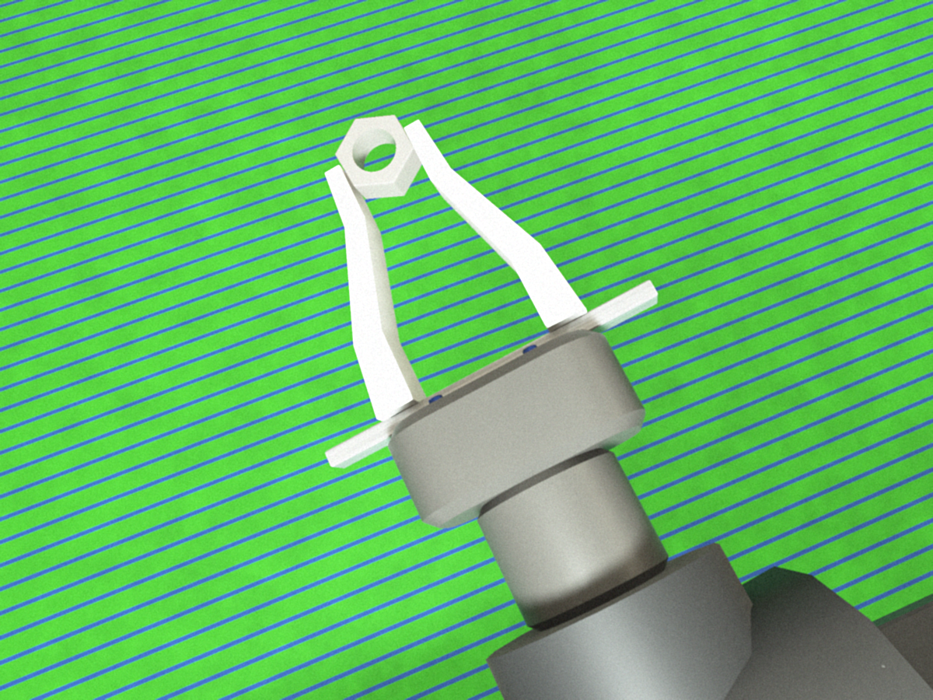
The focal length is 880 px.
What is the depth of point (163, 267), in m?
1.360
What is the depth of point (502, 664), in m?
0.257
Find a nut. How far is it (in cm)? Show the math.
Position in the image: (366, 141)
Edge pixels: (356, 119), (401, 195)
Size in pixels = √((401 - 356)² + (195 - 119)²) = 88 px
Physical size ≈ 3.2 cm
Distance from the camera = focal length · physical size / size in pixels = 880 · 3.2 / 88 = 32.0 cm
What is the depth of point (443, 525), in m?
0.281
